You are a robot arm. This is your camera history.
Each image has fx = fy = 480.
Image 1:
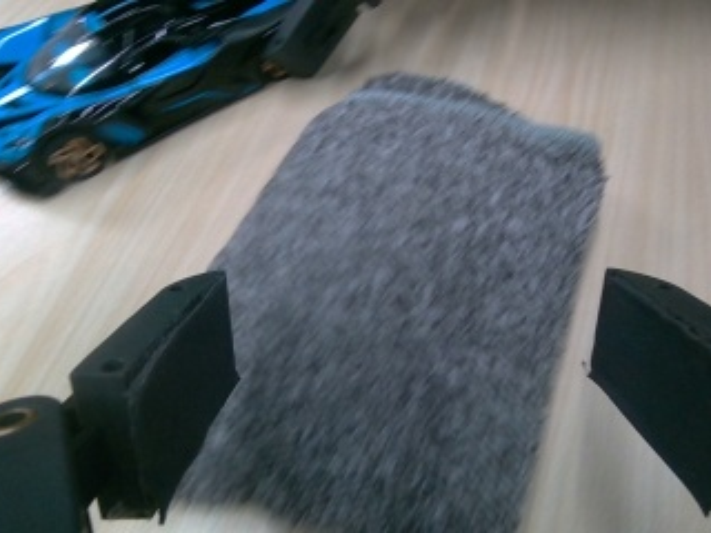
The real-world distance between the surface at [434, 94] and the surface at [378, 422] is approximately 6 inches.
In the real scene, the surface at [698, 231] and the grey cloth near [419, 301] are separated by 4 inches, point to point.
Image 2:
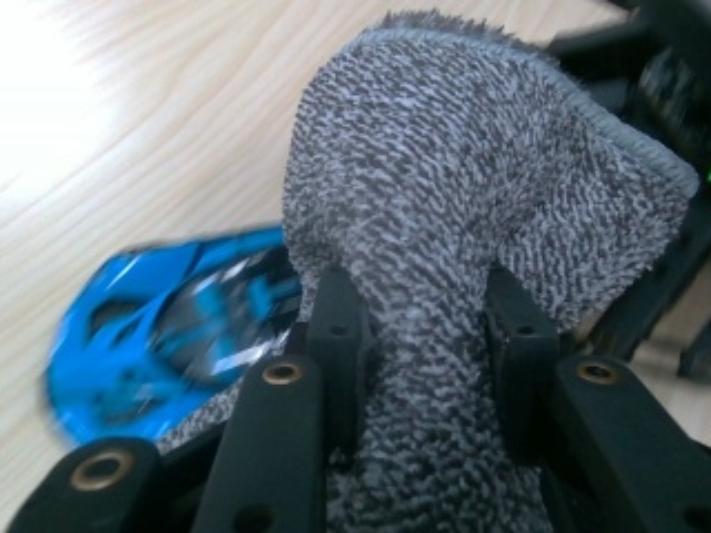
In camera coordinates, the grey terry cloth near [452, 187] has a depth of 4 inches.
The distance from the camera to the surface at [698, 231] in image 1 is 7 inches.
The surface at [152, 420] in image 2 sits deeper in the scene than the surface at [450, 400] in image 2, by 2 inches.
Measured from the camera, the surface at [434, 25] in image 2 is 5 inches away.
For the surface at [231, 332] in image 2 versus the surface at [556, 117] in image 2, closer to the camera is the surface at [556, 117] in image 2.
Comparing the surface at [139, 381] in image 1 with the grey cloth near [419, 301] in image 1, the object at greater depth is the grey cloth near [419, 301] in image 1.
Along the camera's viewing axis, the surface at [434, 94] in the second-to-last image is 8 inches out.
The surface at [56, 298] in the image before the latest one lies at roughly 6 inches from the camera.
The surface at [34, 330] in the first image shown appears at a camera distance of 6 inches.
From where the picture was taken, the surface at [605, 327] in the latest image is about 5 inches away.
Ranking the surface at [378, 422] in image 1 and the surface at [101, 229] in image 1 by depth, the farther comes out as the surface at [101, 229] in image 1.
